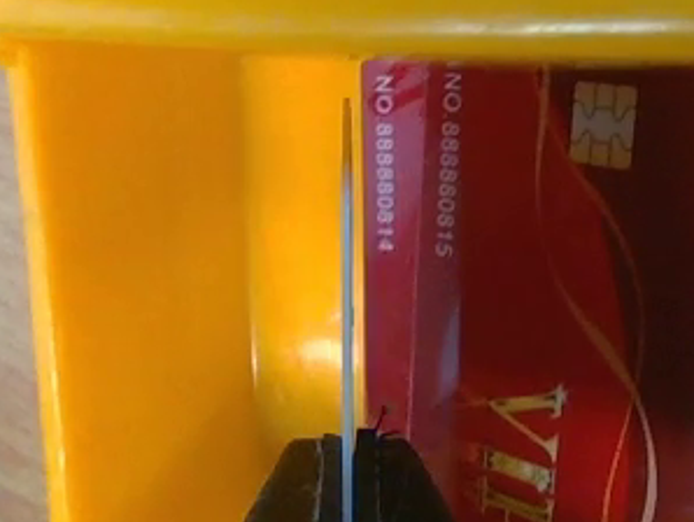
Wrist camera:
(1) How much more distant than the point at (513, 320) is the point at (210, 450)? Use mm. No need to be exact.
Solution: 41
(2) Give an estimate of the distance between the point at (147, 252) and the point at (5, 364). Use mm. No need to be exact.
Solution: 97
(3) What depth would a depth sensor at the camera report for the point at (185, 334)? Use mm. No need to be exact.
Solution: 162
